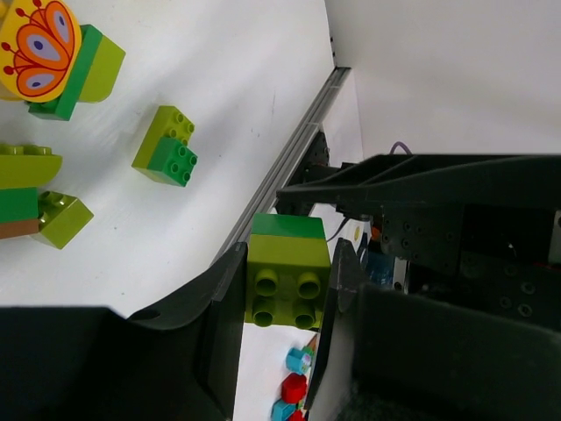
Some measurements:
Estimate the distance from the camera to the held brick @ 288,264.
about 129 mm
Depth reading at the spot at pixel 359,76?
about 727 mm
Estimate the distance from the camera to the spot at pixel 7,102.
about 212 mm
